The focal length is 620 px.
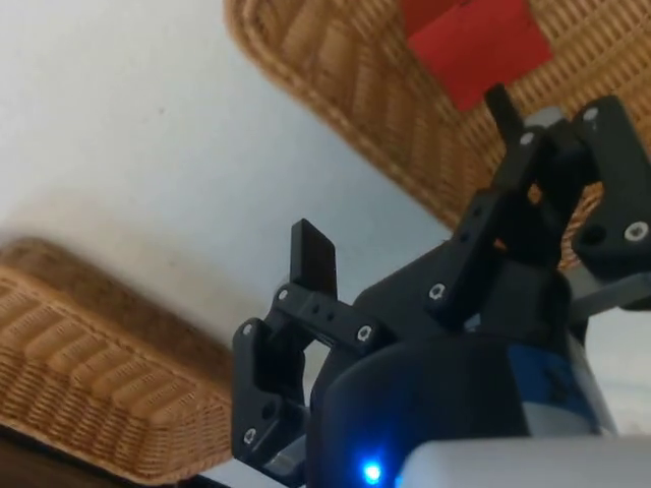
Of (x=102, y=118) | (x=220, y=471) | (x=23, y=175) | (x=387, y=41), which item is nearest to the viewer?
(x=387, y=41)

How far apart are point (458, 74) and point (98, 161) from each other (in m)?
0.253

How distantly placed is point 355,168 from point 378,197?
1.23 inches

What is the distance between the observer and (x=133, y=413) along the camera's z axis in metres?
0.638

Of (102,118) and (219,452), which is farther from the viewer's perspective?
(219,452)

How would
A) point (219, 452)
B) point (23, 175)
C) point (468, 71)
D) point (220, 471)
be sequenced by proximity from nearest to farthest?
point (468, 71) → point (23, 175) → point (219, 452) → point (220, 471)

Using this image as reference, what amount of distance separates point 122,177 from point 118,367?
0.225m

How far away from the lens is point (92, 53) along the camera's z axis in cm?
36.6

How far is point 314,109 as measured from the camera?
12.26 inches

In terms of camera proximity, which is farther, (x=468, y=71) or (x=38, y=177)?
(x=38, y=177)

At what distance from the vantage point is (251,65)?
1.207 feet

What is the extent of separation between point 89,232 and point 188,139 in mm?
124

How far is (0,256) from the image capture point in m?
0.453

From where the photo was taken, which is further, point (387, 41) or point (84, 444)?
point (84, 444)

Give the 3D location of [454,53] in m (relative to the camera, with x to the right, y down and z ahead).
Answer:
(0.058, -0.093, 0.286)

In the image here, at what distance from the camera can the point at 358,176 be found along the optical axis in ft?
1.392

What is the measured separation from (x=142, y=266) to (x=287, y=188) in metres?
0.146

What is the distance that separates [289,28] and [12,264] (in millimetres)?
260

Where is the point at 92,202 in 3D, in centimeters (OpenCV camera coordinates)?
(-17.0, -3.8, 44.9)

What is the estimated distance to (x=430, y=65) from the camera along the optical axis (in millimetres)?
294

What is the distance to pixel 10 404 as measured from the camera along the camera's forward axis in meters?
0.562

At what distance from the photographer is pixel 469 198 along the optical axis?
14.66 inches

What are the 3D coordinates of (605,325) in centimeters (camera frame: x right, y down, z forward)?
(23.9, 6.1, 53.5)
